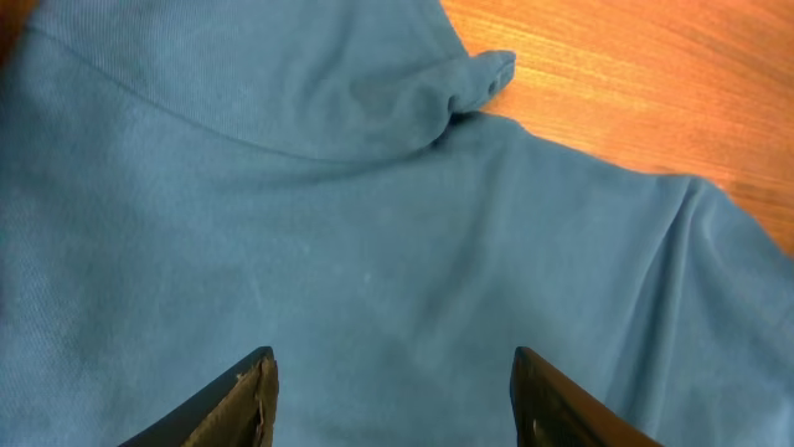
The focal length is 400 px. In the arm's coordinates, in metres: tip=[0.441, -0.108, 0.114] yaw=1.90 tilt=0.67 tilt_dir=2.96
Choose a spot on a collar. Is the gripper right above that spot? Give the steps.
Collar: at (478, 76)
Spot straight below the gripper: (310, 314)
Offset right in the picture ≈ 0.102 m
Offset up in the picture ≈ 0.149 m
Picture right, in the arm's axes = (cos(yaw), sin(yaw)) = (cos(1.90), sin(1.90)) = (-0.323, 0.946)
Picture up, in the arm's axes = (-sin(yaw), cos(yaw)) = (-0.946, -0.323)
Move = offset right · picture right + offset up · picture up = 0.102 · (-0.323, 0.946) + 0.149 · (-0.946, -0.323) = (-0.174, 0.048) m
Target = tip + move = (0.441, -0.108) + (-0.174, 0.048) = (0.267, -0.060) m
Distance to move = √((-0.174)² + 0.048²) = 0.180 m
Lined up (within 0.02 m)? 0.180 ≥ 0.02, so no
